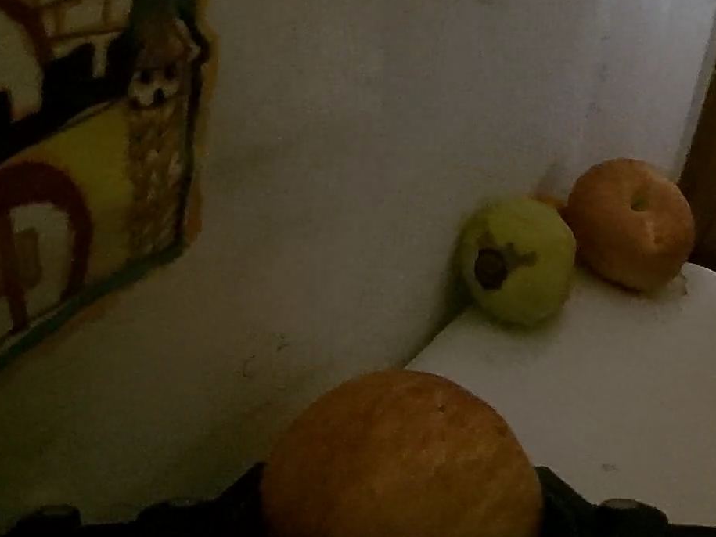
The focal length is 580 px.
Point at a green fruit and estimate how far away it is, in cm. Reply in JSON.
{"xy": [516, 251], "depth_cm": 22.0}
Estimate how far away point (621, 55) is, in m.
0.29
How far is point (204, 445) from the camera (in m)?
0.13
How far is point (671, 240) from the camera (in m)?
0.26
